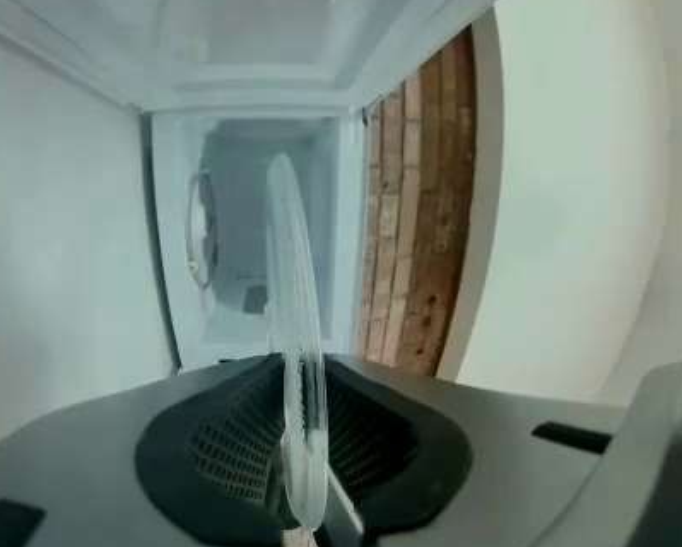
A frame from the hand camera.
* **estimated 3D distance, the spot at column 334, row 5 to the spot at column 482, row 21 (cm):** 68.8
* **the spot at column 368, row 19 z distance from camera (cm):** 10.7
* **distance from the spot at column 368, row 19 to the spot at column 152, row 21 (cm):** 13.2
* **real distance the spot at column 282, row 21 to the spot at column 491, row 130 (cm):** 60.3
